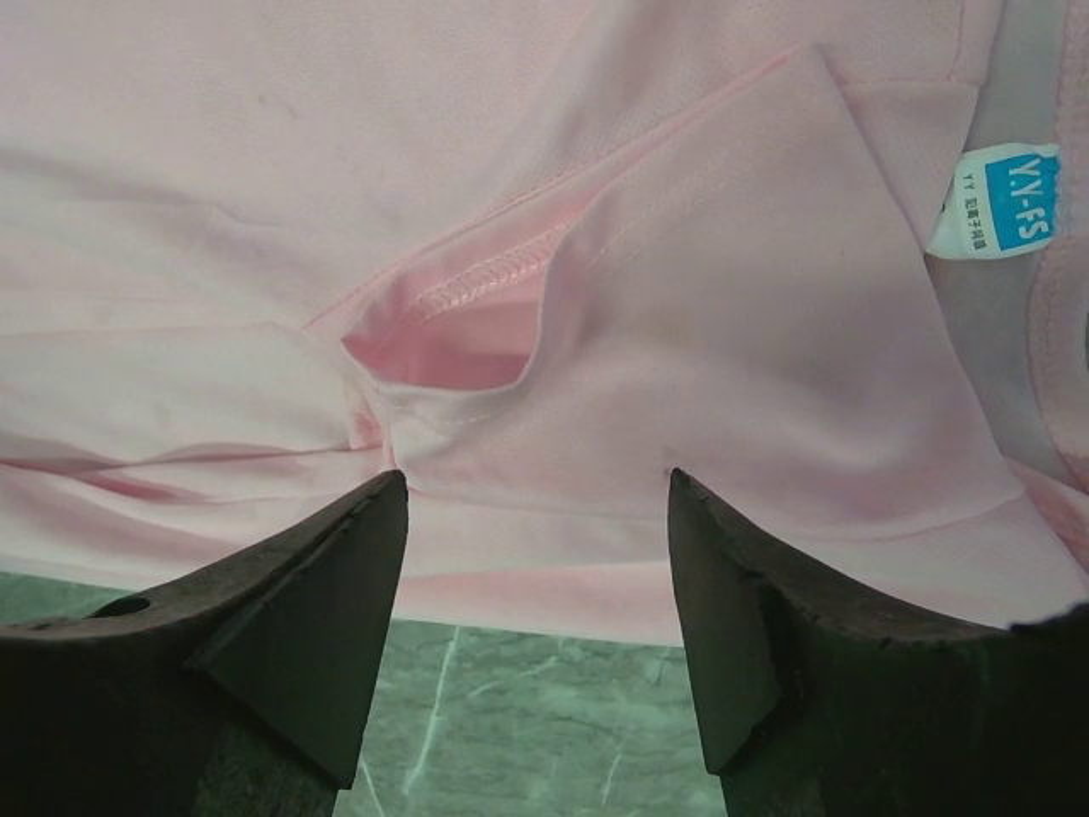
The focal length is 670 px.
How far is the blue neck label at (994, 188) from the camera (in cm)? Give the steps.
Actual size ≈ 2.7 cm
Endpoints: (994, 145), (994, 259)
Apparent size = 259 − 145 = 114 px
Depth = focal length × actual size / apparent size = 670 × 2.7 / 114 = 15.9 cm
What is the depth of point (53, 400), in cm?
25.9
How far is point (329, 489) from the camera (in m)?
0.241
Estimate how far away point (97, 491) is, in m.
0.269
